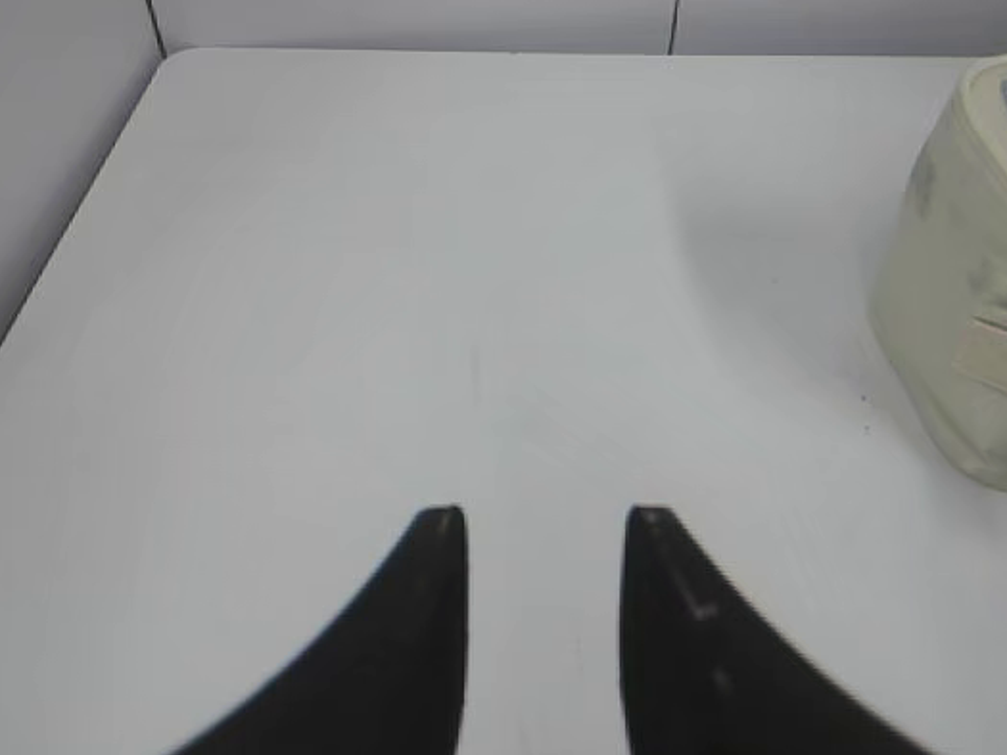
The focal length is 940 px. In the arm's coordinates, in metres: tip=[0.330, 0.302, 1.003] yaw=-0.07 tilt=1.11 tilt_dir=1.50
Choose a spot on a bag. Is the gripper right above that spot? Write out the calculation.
Bag: pixel (1006, 292)
Spot straight below the gripper: below the image
Error right in the image ≈ 0.191 m
Error up in the image ≈ 0.215 m
Image right, in the arm's axes = (cos(yaw), sin(yaw)) = (cos(-0.07), sin(-0.07)) = (0.998, -0.070)
Image up, in the arm's axes = (-sin(yaw), cos(yaw)) = (0.070, 0.998)
Move = error right * image right + error up * image up = 0.191 * (0.998, -0.070) + 0.215 * (0.070, 0.998) = (0.206, 0.201) m
Target = tip + move = (0.330, 0.302) + (0.206, 0.201) = (0.536, 0.503) m
Distance to move = sqrt(0.206^2 + 0.201^2) = 0.288 m
Lined up (within 0.02 m)? 0.288 >= 0.02, so no
